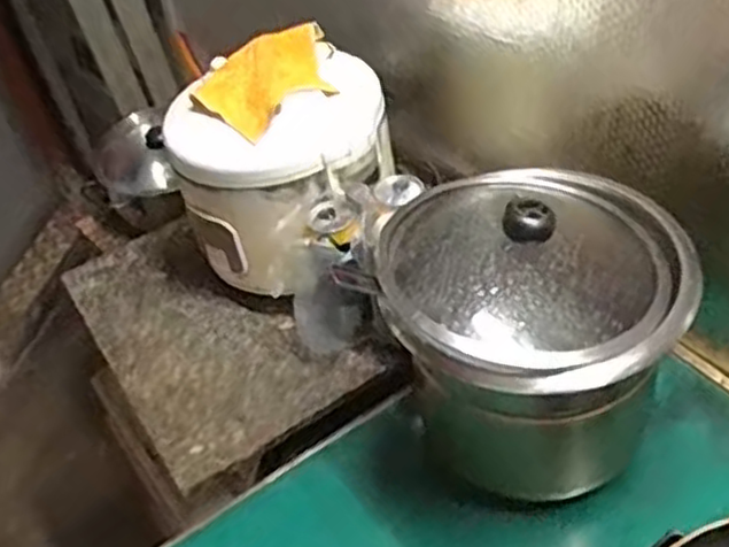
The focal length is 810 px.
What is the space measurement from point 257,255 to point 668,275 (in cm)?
48.9

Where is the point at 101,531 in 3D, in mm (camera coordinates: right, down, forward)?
(-582, 571, 1832)

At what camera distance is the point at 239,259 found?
1.00 metres

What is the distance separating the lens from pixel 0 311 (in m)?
2.33

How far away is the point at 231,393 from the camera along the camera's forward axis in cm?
96.6

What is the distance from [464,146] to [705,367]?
18.23 inches

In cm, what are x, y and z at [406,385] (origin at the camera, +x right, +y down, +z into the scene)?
(4.7, 12.4, 89.9)

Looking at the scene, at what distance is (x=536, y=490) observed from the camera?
0.77 meters

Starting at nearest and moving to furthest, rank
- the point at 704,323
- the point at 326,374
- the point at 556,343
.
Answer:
the point at 556,343, the point at 704,323, the point at 326,374

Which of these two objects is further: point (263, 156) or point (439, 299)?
point (263, 156)

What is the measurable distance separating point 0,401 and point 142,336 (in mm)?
1206

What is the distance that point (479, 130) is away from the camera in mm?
1109

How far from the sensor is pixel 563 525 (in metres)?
0.75

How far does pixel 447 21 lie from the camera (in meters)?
1.03

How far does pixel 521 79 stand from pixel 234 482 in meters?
0.56

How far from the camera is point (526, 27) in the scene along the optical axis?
33.92 inches

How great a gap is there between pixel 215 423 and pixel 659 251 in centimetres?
53.2

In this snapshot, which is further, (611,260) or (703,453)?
(703,453)

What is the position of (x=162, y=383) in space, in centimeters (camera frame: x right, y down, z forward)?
(-24.5, 13.3, 100.0)

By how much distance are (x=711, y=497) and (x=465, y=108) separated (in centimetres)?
60.3

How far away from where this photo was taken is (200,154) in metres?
0.94

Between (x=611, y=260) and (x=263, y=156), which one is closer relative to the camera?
(x=611, y=260)

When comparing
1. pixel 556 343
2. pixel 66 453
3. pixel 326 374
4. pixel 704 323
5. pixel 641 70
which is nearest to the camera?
pixel 556 343
